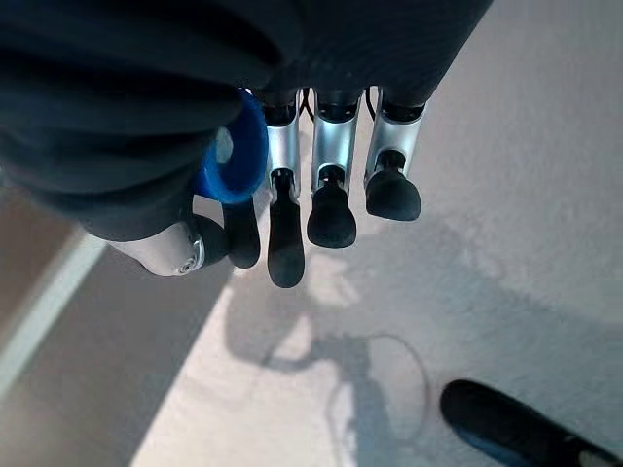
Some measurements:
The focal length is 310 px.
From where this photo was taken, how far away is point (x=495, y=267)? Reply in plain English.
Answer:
The camera depth at point (x=495, y=267) is 436 mm.
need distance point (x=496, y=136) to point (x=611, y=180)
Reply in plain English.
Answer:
The distance separating point (x=496, y=136) and point (x=611, y=180) is roughly 171 mm.
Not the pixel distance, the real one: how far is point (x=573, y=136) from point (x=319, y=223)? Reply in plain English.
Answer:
From point (x=573, y=136) to point (x=319, y=223) it is 592 mm.
